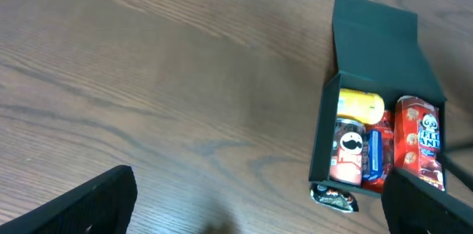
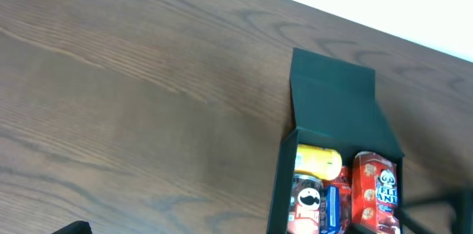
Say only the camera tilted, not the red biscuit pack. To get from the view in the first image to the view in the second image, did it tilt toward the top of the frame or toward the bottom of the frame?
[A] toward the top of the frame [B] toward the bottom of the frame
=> A
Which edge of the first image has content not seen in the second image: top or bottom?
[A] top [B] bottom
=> B
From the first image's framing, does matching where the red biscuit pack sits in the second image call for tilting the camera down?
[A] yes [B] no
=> B
